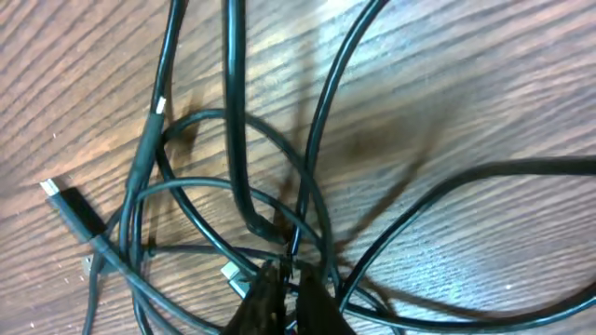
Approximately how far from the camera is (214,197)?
0.503ft

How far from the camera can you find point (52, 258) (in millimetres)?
185

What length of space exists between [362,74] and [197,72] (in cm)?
7.6

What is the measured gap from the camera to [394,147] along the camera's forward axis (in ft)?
0.427

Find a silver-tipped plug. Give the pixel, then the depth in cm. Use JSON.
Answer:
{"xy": [56, 190], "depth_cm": 17.2}

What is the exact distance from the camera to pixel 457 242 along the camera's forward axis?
133 millimetres

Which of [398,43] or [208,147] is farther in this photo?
[208,147]

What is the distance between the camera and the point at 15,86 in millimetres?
164

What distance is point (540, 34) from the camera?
111 mm

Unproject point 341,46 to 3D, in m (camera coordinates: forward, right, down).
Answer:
(0.125, 0.019, -0.050)

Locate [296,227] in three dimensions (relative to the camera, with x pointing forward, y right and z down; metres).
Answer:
(0.143, 0.001, 0.029)

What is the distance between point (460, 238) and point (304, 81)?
0.321 feet

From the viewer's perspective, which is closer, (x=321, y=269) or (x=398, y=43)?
(x=398, y=43)

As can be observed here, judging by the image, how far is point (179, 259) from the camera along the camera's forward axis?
16.6 centimetres

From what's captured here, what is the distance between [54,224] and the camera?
7.05 inches

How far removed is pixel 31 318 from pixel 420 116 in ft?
0.886

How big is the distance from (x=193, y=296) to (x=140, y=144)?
0.089m

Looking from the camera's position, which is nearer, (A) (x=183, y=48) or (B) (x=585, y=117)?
(B) (x=585, y=117)
